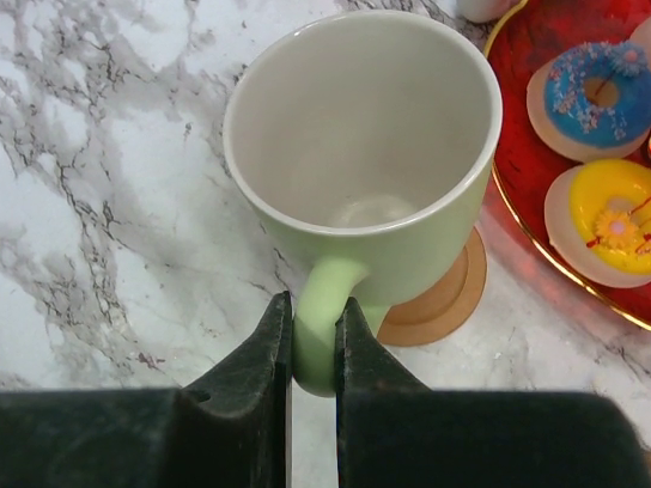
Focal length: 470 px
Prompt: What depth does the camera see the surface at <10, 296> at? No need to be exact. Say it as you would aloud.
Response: twenty-six centimetres

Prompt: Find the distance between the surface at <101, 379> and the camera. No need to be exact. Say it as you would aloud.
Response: twenty-four centimetres

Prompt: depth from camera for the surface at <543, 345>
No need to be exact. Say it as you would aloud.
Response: twenty-four centimetres

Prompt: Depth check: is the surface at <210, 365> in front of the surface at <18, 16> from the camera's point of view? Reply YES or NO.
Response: YES

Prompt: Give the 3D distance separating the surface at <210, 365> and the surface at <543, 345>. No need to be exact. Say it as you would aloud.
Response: seventeen centimetres

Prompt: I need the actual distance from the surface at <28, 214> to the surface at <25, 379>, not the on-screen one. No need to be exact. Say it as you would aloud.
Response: nine centimetres

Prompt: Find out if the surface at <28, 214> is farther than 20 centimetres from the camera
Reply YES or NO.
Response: YES

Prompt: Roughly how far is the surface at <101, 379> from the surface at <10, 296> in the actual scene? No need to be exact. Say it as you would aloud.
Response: seven centimetres

